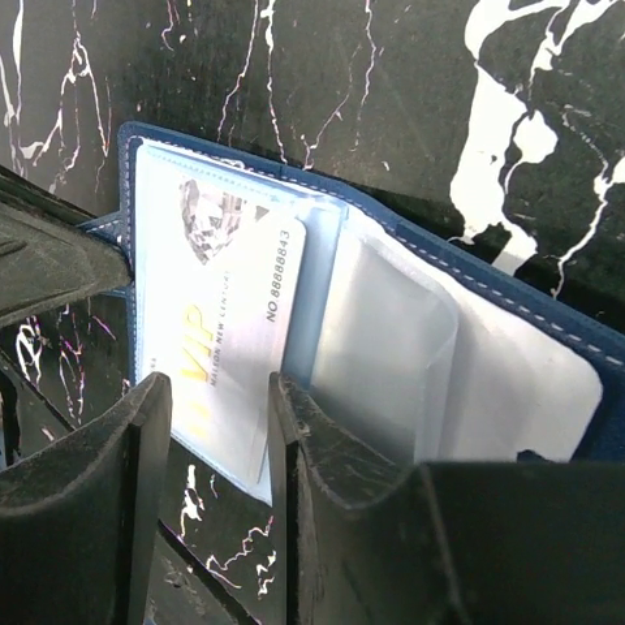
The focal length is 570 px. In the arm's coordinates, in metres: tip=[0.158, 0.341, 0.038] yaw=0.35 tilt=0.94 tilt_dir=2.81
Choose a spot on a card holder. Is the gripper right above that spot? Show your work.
Card holder: at (449, 363)
Spot straight below the gripper: (249, 371)
Gap right in the picture ~ 0.055 m
Gap up in the picture ~ 0.018 m
Picture right, in the arm's axes = (cos(yaw), sin(yaw)) = (cos(0.35), sin(0.35)) = (0.939, 0.343)
Picture up, in the arm's axes = (-sin(yaw), cos(yaw)) = (-0.343, 0.939)
Move = gap right * picture right + gap up * picture up = 0.055 * (0.939, 0.343) + 0.018 * (-0.343, 0.939) = (0.045, 0.036) m
Target = tip + move = (0.158, 0.341) + (0.045, 0.036) = (0.203, 0.377) m
Length of the move = sqrt(0.045**2 + 0.036**2) = 0.058 m
Lined up (within 0.02 m)? 0.058 >= 0.02, so no
